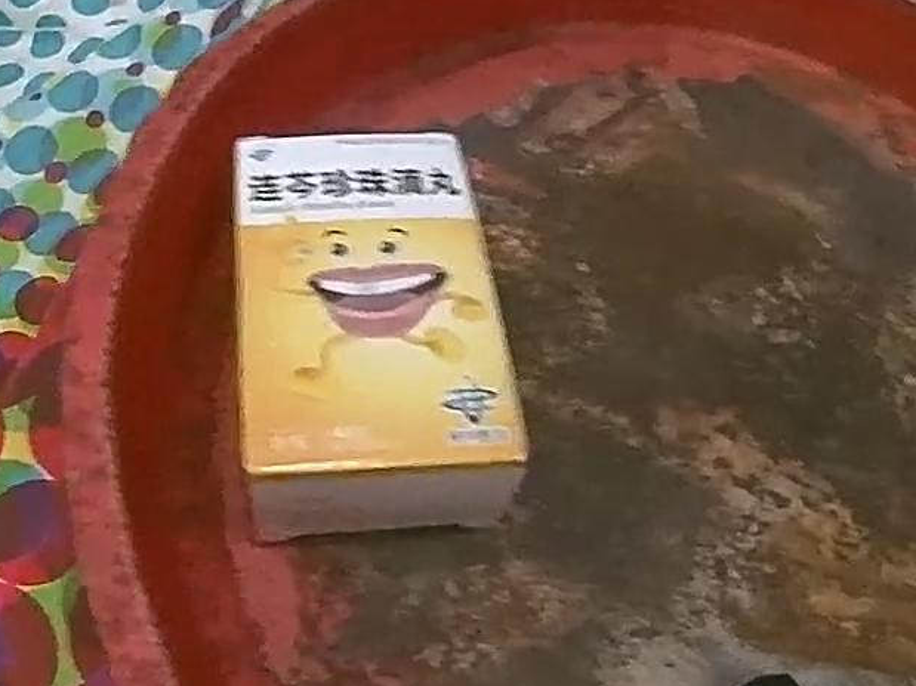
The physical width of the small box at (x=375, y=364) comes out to 5cm.
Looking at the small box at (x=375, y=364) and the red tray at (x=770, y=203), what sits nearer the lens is the small box.
